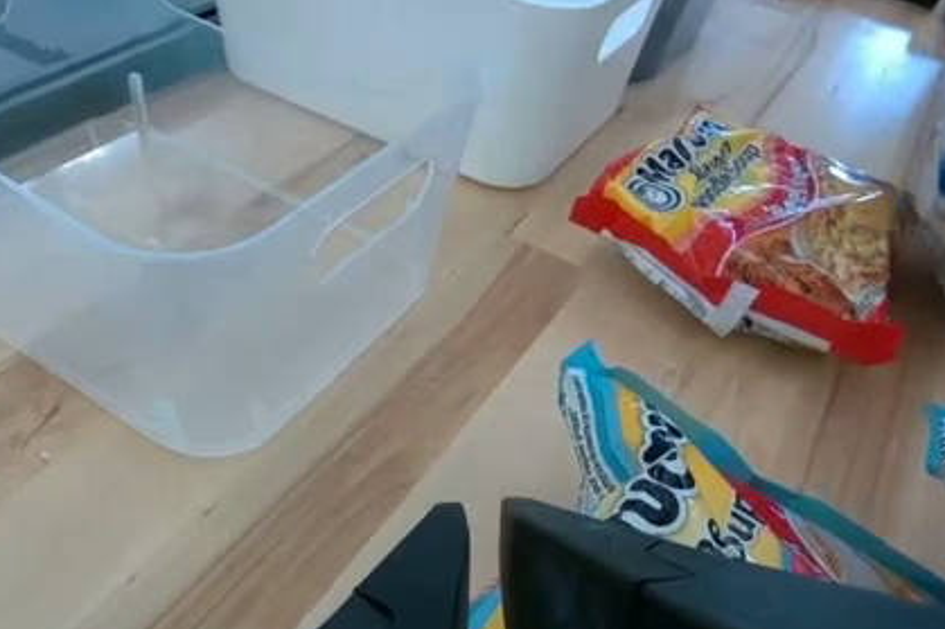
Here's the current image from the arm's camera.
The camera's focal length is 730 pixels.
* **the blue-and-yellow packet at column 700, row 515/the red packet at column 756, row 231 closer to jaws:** The blue-and-yellow packet.
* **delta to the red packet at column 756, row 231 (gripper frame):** Right by 11.6 cm, up by 2.6 cm and forward by 17.8 cm.
